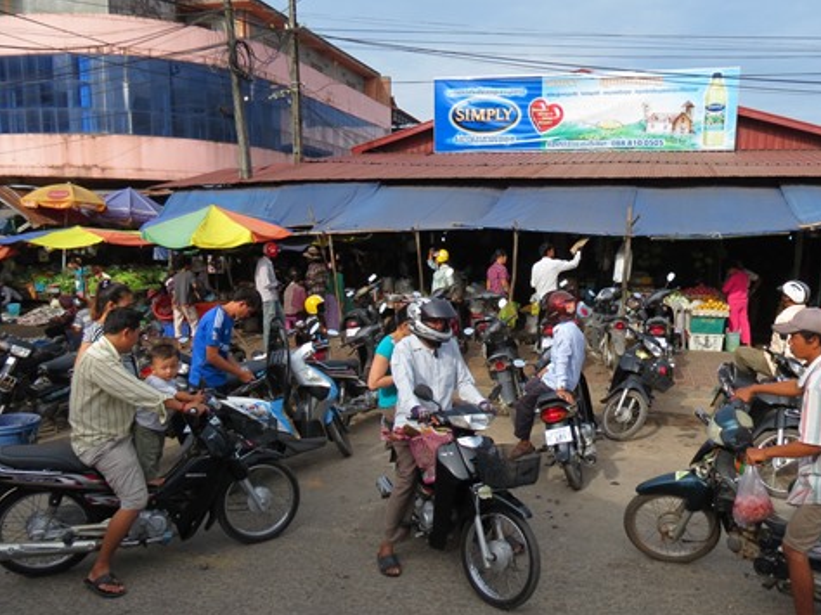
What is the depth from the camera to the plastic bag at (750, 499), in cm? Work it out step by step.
Edges: (748, 464), (748, 527)
Real size parallel to the image plane ≈ 30.6 cm
Size in pixels = 527 − 464 = 63 px
Focal length ≈ 640 px
Distance = focal length × real size / size in pixels = 640 × 30.6 / 63 = 310.9 cm
